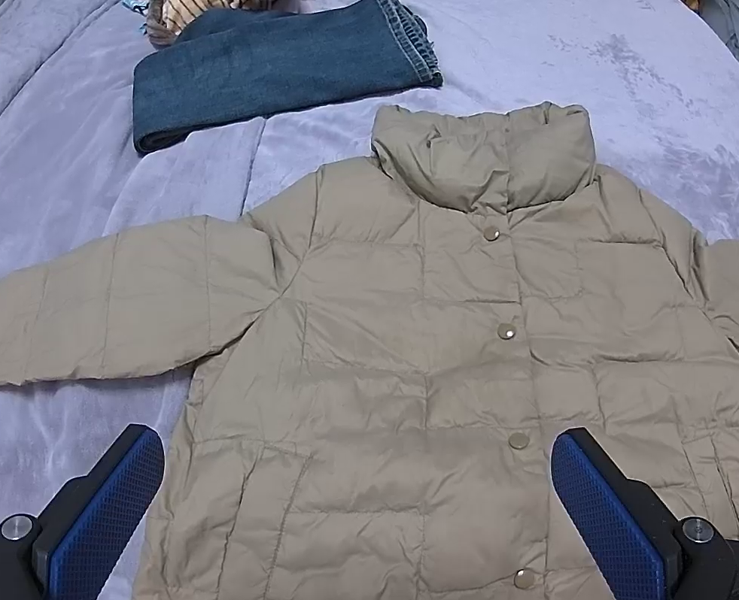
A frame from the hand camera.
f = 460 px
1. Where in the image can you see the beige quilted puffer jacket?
(402,384)
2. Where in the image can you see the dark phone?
dark phone not visible
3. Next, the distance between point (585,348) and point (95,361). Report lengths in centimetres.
41.7
